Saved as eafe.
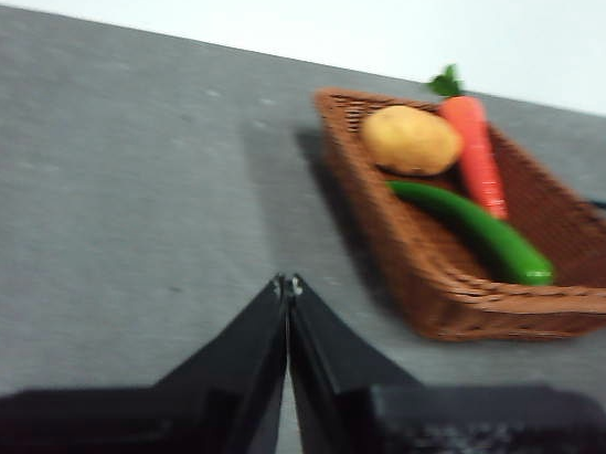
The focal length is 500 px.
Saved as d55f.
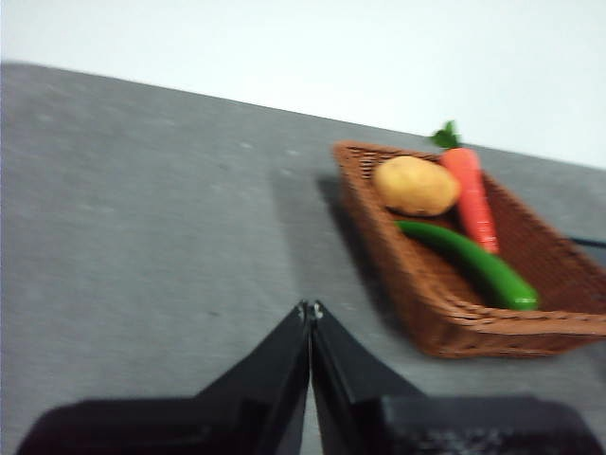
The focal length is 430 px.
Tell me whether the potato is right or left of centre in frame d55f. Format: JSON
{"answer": "right"}

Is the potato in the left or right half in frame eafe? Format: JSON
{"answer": "right"}

